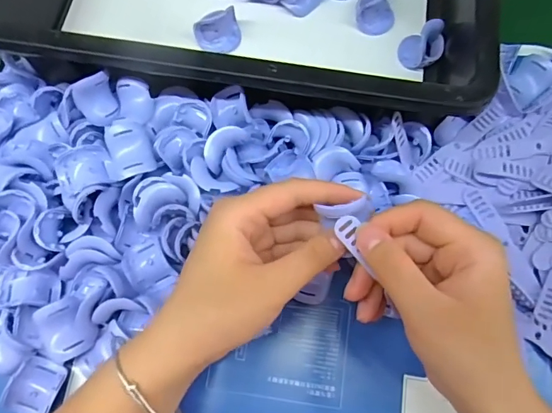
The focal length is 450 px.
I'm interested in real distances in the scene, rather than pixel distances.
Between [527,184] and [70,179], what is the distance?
0.33m

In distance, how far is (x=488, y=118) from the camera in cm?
34.9

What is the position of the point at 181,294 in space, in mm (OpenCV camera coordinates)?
(-51, 47, 239)

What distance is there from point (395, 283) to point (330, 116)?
0.15 meters

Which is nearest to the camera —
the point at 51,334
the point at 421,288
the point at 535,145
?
the point at 421,288

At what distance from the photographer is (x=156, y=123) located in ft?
1.09

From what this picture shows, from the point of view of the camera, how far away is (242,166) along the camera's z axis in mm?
338

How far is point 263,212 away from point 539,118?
0.818ft

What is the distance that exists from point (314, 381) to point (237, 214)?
5.64 inches

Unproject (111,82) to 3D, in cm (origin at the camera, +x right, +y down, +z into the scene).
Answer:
(-12.1, -9.2, 33.0)

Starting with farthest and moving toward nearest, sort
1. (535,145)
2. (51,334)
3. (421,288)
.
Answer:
(535,145) > (51,334) > (421,288)

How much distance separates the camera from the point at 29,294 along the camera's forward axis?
307mm

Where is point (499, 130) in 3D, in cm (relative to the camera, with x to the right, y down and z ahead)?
(17.2, -5.9, 34.6)

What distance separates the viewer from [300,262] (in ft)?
0.79

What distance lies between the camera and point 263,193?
24.3 centimetres

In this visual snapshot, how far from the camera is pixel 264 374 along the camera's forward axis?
1.017 ft

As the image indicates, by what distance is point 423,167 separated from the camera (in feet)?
1.11

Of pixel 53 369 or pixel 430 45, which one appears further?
pixel 430 45

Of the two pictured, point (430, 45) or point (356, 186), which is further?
point (430, 45)

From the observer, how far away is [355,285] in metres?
0.24

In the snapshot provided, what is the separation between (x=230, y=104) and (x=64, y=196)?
136 millimetres

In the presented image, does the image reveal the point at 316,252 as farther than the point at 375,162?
No

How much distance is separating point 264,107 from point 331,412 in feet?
0.73
